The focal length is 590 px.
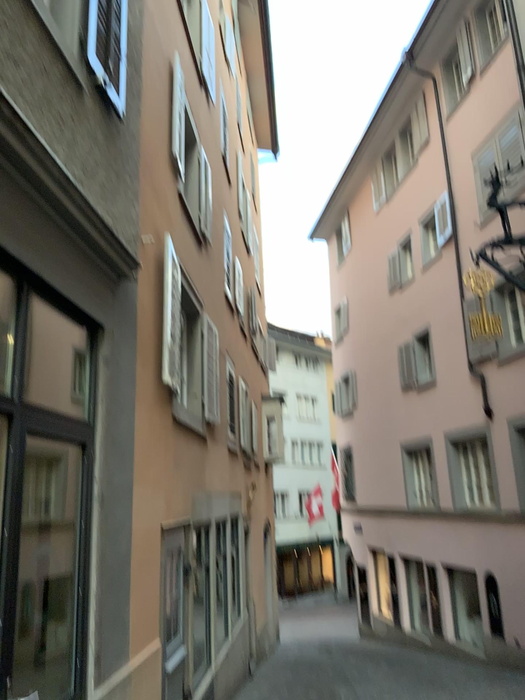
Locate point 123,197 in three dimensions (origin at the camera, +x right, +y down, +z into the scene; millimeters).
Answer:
(-1066, -1146, 4449)

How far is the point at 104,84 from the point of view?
4098 mm

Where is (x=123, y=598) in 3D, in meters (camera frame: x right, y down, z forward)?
(-0.96, 1.71, 3.99)

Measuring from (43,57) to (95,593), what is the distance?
10.1 feet

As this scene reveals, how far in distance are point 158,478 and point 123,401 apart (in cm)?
101

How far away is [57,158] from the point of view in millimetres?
3195

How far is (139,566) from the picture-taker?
4320 millimetres

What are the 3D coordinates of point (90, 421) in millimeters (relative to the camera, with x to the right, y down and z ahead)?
(-1078, 455, 3650)

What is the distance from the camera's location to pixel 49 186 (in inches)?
118

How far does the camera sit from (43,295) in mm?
3092

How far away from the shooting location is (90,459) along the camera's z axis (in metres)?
3.65

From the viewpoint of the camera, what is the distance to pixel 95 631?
11.6 ft

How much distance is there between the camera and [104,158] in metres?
4.09

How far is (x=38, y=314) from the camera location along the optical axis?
3061mm
